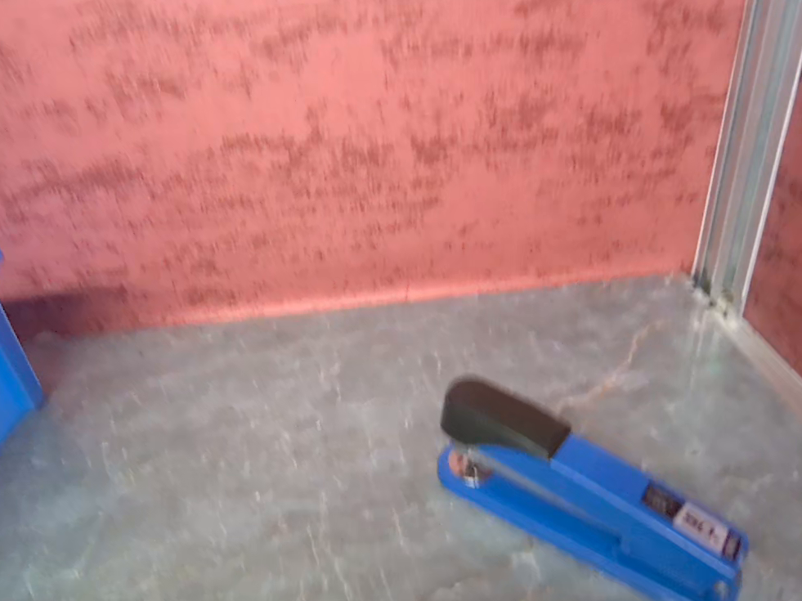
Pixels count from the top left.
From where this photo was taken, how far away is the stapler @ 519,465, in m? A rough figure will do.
0.27 m, roughly.

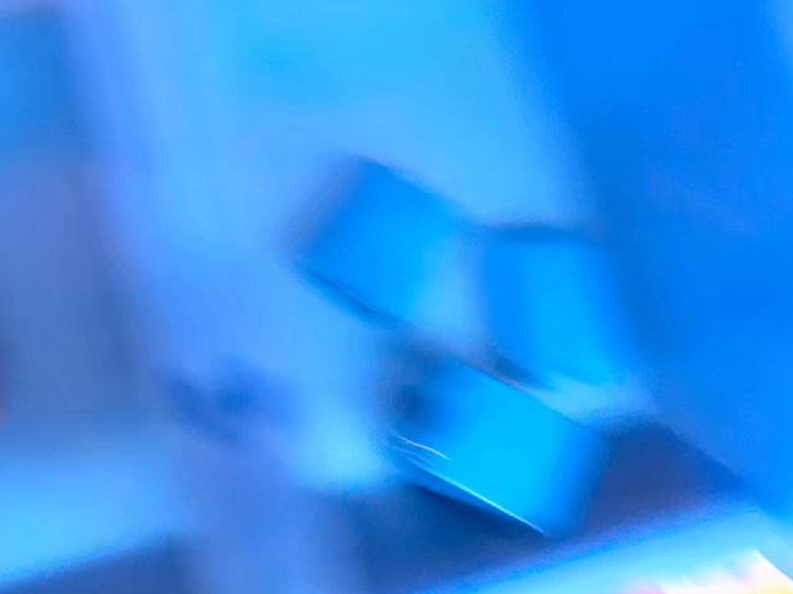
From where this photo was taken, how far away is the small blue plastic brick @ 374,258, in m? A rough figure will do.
0.26 m, roughly.

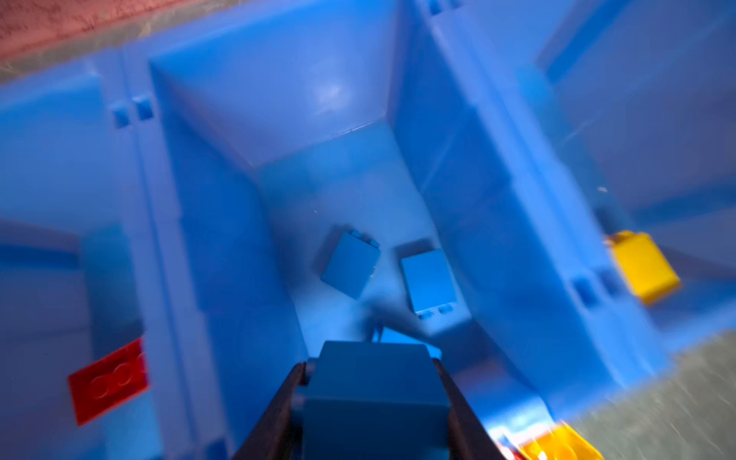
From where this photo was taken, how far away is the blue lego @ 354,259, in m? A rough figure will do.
0.19 m, roughly.

